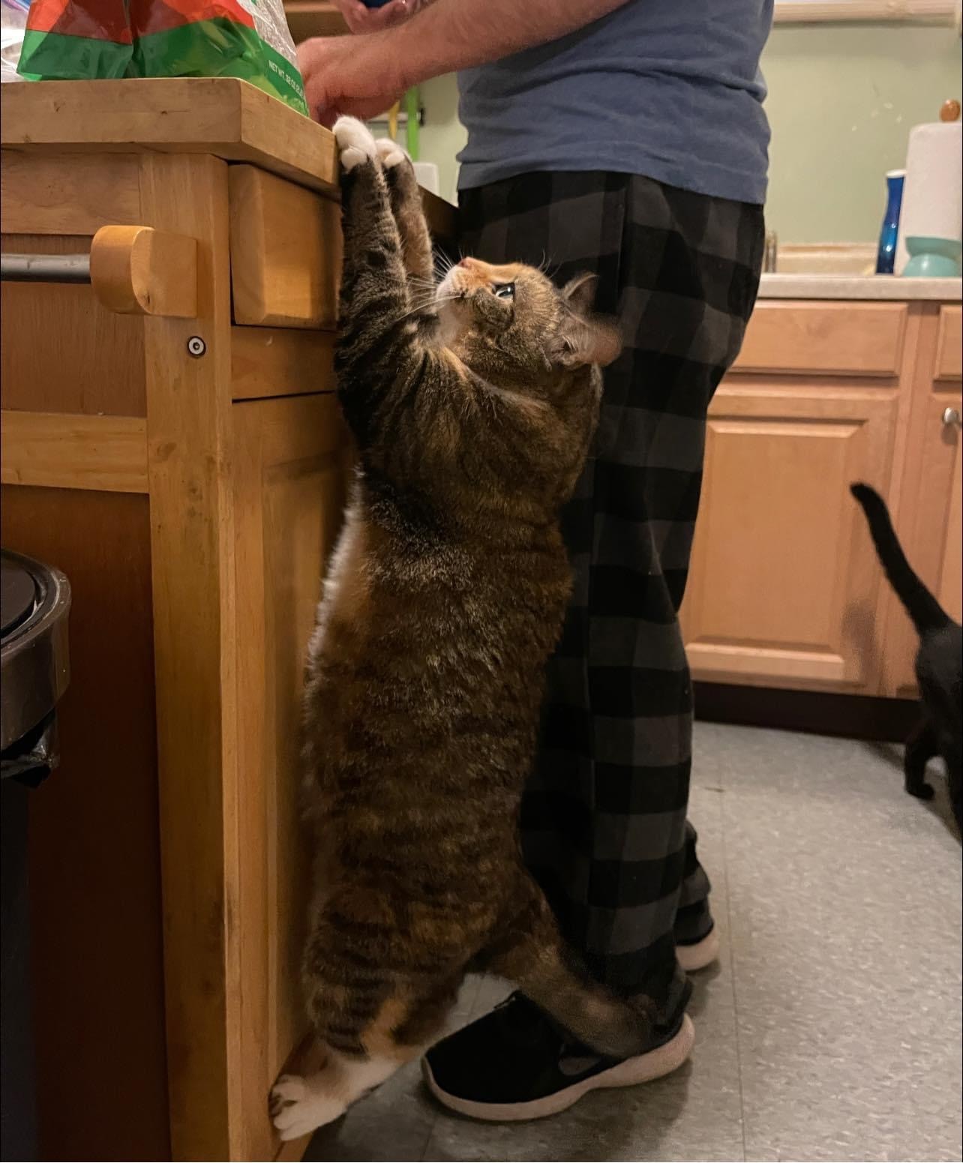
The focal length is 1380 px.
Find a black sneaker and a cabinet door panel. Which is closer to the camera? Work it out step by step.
Black sneaker: pixel (538, 1064), depth: about 148.1 cm
Cabinet door panel: pixel (787, 536), depth: about 237.1 cm
Depths: 148.1 < 237.1
Answer: black sneaker
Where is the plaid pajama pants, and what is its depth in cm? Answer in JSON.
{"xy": [629, 556], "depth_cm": 139.7}
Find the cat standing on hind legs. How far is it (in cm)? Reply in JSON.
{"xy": [439, 642], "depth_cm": 129.6}
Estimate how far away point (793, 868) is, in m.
1.957
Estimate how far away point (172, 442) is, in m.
1.106
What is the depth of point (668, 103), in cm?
130.8
